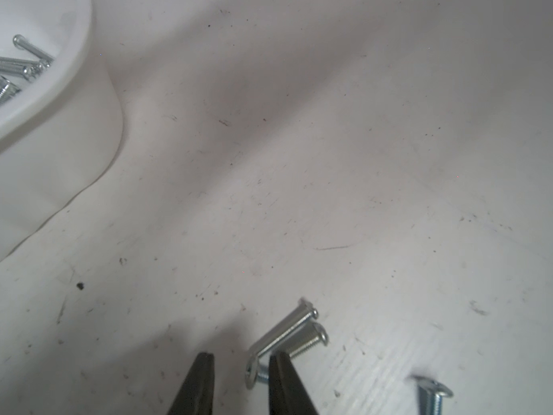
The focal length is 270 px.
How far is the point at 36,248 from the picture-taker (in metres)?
0.118

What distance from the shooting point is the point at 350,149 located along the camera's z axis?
16.5 centimetres

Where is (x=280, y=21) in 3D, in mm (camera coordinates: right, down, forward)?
(1, -126, 197)

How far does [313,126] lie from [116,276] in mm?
133

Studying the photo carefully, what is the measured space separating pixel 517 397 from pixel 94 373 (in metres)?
0.183

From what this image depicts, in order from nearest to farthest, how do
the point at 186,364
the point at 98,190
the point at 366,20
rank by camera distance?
the point at 186,364, the point at 98,190, the point at 366,20

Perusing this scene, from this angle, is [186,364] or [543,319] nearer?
[186,364]

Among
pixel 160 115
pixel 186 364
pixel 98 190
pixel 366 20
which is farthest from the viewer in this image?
pixel 366 20

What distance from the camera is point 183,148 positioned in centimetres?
15.0

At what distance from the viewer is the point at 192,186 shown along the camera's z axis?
0.467 feet

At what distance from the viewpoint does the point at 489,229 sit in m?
0.159

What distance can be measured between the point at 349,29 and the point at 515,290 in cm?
17.9

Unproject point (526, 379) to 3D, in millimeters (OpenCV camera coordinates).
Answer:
(109, 72, 135)

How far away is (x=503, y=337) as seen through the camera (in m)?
0.140

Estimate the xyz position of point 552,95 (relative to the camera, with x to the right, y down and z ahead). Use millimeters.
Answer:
(179, -69, 202)

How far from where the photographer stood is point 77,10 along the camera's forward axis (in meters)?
0.087

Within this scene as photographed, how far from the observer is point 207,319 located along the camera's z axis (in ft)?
0.395

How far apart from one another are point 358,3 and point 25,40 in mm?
234

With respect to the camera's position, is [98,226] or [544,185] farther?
[544,185]

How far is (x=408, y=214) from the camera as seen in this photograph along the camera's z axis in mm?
156

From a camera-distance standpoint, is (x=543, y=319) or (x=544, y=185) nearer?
(x=543, y=319)

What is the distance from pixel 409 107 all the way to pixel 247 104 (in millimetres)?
102

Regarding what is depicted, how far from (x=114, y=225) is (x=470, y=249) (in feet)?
0.605
